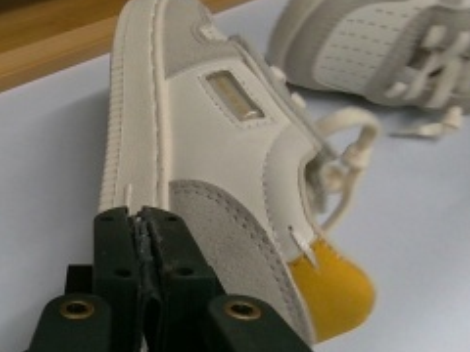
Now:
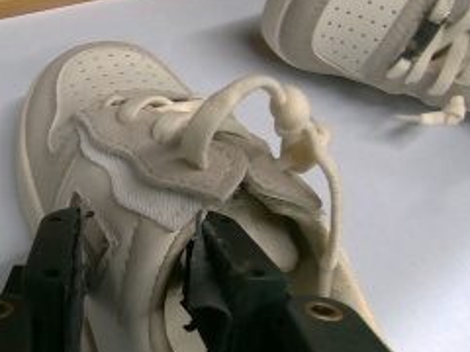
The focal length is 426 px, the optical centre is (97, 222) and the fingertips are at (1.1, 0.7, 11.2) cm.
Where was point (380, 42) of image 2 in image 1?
[377, 68]
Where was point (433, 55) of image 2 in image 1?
[429, 75]
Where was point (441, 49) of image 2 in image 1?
[436, 70]
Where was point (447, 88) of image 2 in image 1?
[443, 102]
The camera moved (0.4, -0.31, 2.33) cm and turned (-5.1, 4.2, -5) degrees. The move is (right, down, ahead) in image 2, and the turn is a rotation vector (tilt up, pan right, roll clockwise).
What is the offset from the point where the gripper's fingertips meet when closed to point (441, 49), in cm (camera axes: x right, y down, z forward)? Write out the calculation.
In image 1: (436, 70)
Lens distortion: small
With the camera's turn undone = (436, 70) rotated by (5.1, -4.2, 5) degrees = (411, 64)
Shift in x = 411 - 441 = -30 px
Pixels from centre = 411 - 97 = 314 px
Depth = (focal length * move right - pixels from centre * move ahead) / shift = (426 * 0.4 - 314 * 2.33) / (-30) = (170.4 - 731.62) / (-30) = -561.22 / (-30) = 18.7 cm
Right of the camera: about 15.3 cm
Down from the camera: about -7.7 cm
Offset = (right, down, depth) - fingertips = (15.3, -7.7, 18.7) - (1.1, 0.7, 11.2) = (14.2, -8.4, 7.5) cm
Between the fingers? no
